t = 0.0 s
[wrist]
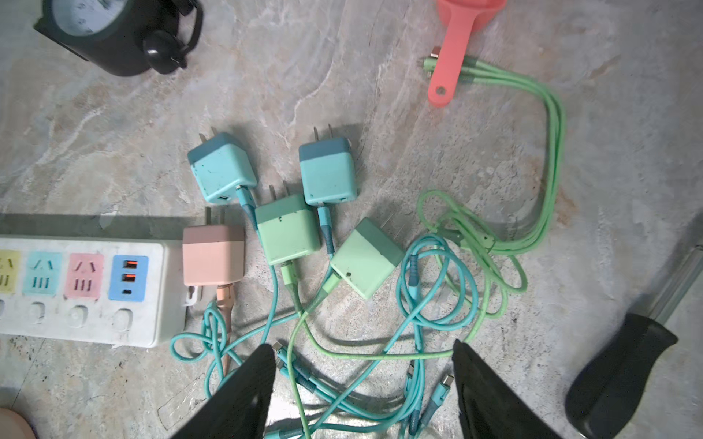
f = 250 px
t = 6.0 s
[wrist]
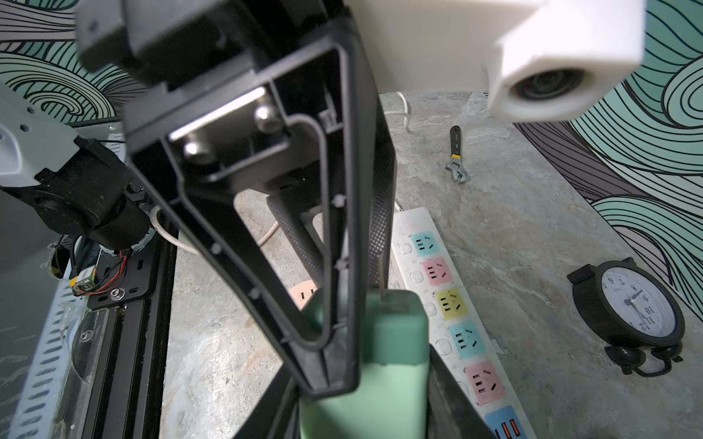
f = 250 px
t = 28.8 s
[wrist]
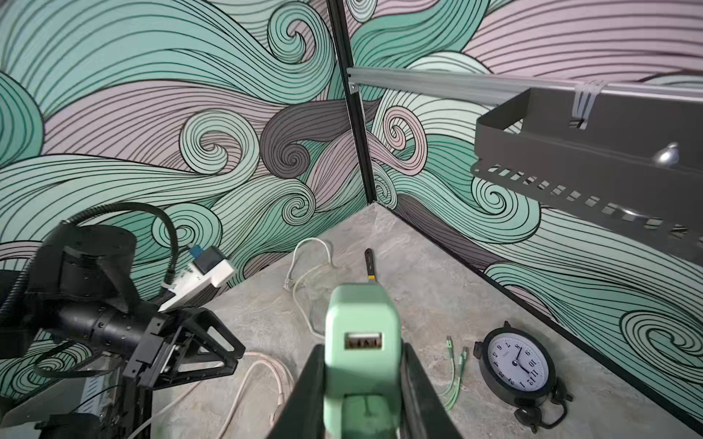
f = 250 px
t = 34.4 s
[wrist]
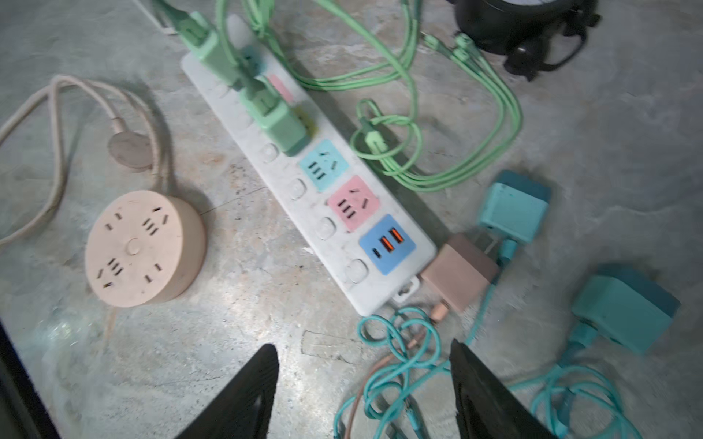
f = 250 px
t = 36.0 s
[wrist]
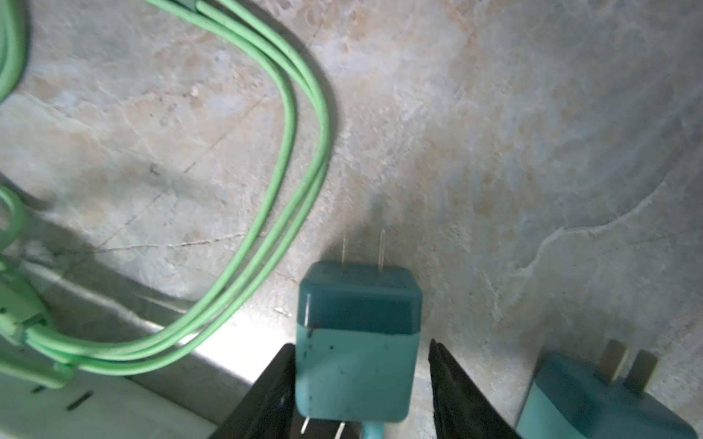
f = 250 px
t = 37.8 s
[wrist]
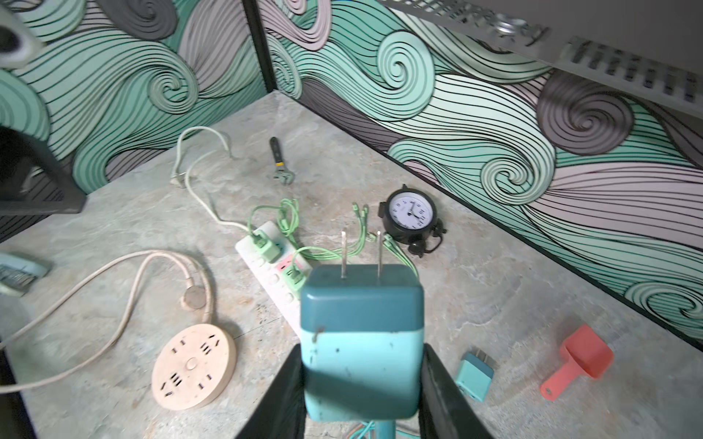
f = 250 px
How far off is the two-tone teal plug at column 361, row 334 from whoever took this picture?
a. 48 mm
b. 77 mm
b
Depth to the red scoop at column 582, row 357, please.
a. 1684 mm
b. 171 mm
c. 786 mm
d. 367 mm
d
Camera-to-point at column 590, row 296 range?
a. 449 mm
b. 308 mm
a
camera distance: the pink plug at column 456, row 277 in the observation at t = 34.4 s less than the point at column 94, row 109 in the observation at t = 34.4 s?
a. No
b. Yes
b
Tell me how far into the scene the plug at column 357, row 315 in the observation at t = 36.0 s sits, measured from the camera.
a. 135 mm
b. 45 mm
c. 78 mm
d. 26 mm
c
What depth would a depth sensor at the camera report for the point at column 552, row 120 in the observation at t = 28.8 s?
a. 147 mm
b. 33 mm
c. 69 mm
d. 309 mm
d
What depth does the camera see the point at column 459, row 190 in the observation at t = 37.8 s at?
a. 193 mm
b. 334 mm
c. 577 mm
c
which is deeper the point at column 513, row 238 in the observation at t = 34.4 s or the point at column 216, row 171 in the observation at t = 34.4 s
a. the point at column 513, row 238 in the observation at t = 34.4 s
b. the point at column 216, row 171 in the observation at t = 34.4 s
b
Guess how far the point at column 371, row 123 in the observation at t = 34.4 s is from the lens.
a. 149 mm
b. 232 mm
b
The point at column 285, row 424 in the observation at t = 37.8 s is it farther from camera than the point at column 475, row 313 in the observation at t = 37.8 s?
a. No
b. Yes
a
